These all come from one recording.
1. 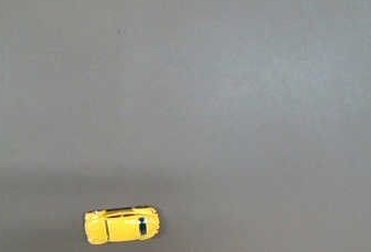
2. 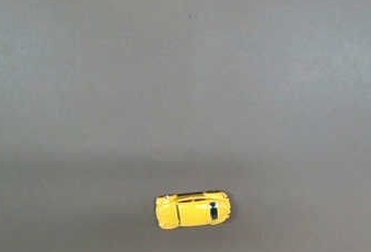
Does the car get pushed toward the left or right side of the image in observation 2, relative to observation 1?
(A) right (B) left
(A)
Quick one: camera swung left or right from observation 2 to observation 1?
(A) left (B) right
(B)
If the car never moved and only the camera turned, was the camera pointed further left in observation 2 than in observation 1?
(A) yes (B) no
(A)
